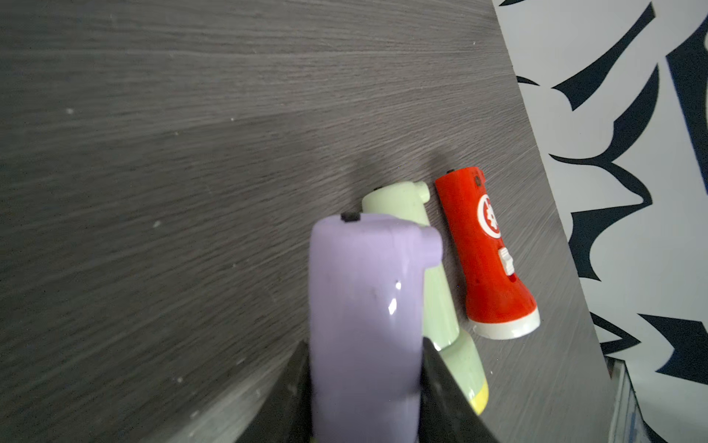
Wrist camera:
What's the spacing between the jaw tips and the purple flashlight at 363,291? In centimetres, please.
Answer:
4.6 centimetres
